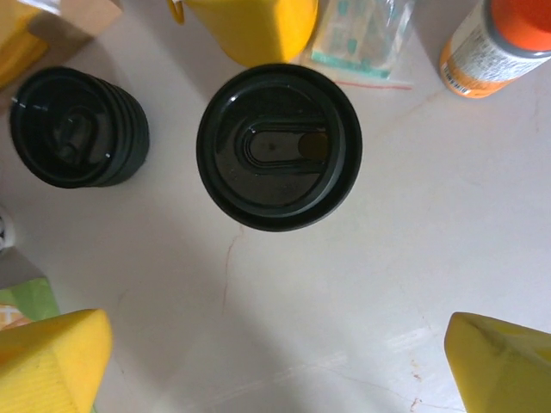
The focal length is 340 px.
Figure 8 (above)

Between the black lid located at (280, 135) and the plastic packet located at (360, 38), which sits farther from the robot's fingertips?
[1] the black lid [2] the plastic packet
[2]
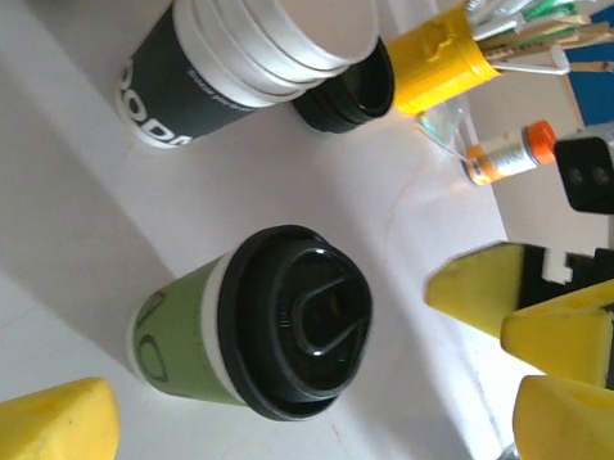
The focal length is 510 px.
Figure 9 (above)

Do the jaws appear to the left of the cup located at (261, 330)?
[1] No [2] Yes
[1]
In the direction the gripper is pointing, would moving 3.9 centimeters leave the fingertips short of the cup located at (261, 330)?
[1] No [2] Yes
[2]
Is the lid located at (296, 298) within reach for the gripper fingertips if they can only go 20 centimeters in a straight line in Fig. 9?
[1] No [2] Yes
[2]
